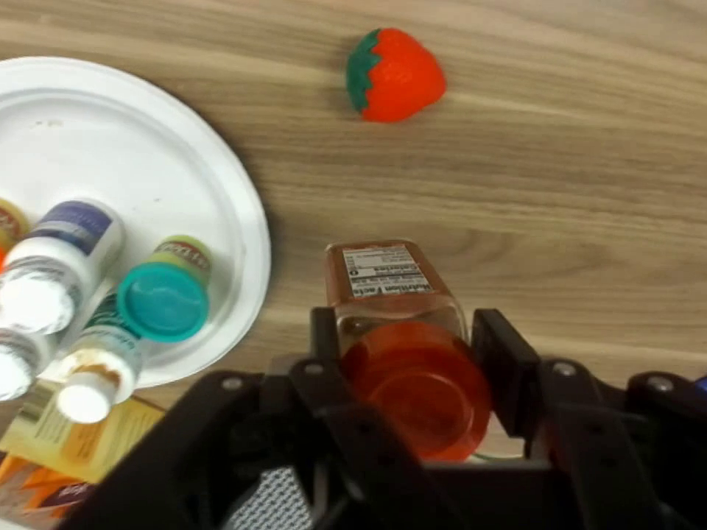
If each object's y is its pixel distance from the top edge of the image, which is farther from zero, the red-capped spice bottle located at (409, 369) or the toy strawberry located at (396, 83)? the red-capped spice bottle
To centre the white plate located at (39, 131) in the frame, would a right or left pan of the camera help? left
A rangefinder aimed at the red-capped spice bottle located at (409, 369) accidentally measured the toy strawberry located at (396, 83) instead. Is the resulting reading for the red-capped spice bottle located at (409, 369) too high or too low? too high
